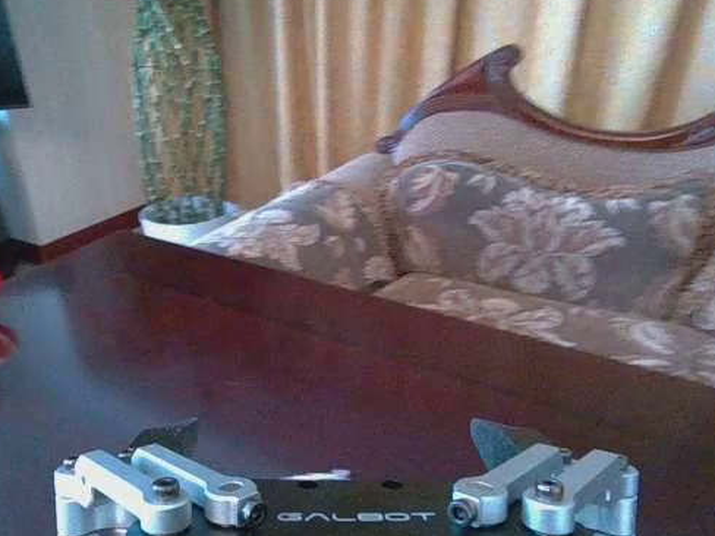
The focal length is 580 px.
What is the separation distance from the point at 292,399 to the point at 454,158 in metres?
1.13

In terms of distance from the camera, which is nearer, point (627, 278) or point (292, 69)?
point (627, 278)

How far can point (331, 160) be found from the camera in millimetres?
2417

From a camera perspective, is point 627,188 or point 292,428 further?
point 627,188

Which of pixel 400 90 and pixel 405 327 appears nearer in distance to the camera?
pixel 405 327

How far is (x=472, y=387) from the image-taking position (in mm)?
388

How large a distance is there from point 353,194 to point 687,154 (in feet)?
2.50

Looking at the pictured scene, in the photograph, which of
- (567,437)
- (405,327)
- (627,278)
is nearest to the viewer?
(567,437)

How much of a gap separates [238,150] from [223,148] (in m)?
0.73

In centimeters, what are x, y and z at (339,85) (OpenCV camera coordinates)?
(-7.6, -71.9, 230.6)

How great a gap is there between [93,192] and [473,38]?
1760 mm

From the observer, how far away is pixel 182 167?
2.03 m

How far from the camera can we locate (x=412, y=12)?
210.4 cm

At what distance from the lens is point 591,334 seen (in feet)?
3.86

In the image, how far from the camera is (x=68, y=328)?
45.3 centimetres

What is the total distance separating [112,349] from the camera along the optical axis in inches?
16.79

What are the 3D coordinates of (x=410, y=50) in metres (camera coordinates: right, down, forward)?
(0.191, -0.794, 2.161)

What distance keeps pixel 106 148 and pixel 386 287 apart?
183.3 centimetres

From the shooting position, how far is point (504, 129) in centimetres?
151.8

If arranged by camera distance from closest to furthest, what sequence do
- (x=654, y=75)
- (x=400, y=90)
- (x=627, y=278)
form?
(x=627, y=278), (x=654, y=75), (x=400, y=90)

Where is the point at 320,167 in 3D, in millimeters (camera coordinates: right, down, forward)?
(-161, -423, 2454)

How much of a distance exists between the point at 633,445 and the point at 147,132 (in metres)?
1.89

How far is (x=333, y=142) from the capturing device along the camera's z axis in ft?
7.86
